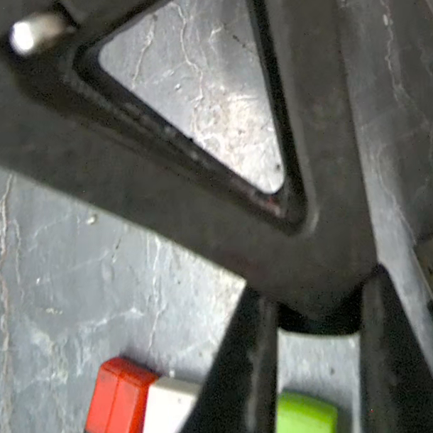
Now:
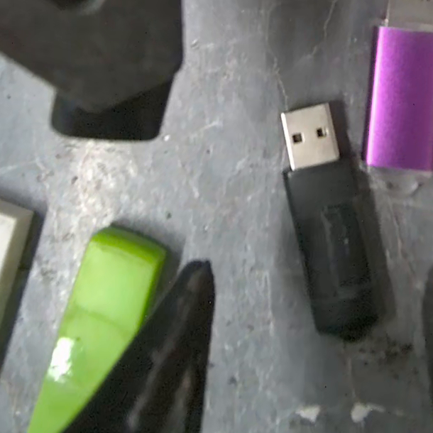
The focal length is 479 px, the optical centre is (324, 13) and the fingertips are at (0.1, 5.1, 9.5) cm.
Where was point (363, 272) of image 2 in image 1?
out of view
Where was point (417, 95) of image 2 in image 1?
out of view
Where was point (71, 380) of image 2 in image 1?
out of view
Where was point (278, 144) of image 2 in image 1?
[416, 279]
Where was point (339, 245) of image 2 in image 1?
out of view
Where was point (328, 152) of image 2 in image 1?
out of view
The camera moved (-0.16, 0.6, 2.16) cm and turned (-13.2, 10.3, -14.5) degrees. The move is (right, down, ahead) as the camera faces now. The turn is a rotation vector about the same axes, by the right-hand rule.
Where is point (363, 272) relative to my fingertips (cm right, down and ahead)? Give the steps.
Same point in image 1: out of view, so can't triangulate
Estimated depth ~ 11.5 cm
Right of the camera ~ 0.9 cm
Down from the camera ~ 5.8 cm
From the fingertips = (right, down, depth) - fingertips = (0.9, 5.8, 11.5) - (0.1, 5.1, 9.5) = (0.8, 0.7, 2.0) cm
Is that point where the fingertips would close? maybe
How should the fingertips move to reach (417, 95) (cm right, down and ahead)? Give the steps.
Same point in image 1: out of view, so can't triangulate
Estimated depth ~ 11.3 cm
Right of the camera = (x - centre x) * depth / focal length = (417 - 324) * 11.3 / 479 = 2.2 cm
Down from the camera = (y - centre y) * depth / focal length = (95 - 13) * 11.3 / 479 = 1.9 cm
From the fingertips = (right, down, depth) - fingertips = (2.2, 1.9, 11.3) - (0.1, 5.1, 9.5) = (2.1, -3.2, 1.8) cm
Is that point where the fingertips would close? no
